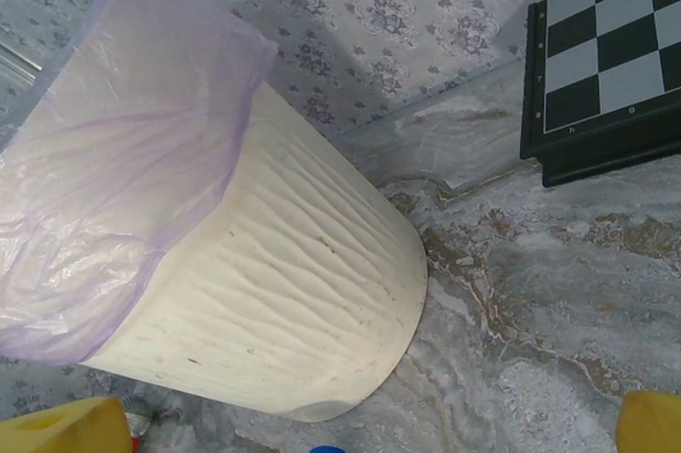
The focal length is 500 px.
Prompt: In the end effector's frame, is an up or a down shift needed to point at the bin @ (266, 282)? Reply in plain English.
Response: For pointing at the bin @ (266, 282), the required vertical shift in gripper coordinates is down.

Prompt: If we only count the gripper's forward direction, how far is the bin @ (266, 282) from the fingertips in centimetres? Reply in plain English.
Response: The axial distance from the jaws to the bin is 19.3 centimeters.

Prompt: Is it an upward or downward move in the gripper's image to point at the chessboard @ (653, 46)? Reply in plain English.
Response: To point right at the chessboard, the image-frame shift for the gripper is up.

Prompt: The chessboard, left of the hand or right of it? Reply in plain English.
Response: Measured against the claw, the chessboard lies right.

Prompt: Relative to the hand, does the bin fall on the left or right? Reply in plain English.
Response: The bin is positioned to the gripper's left.

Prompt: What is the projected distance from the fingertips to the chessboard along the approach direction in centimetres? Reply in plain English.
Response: The along-axis distance from the fingertips to the chessboard works out to 29.0 centimeters.

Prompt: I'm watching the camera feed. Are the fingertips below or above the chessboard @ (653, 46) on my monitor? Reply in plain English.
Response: In the frame, the fingertips are below the chessboard @ (653, 46).

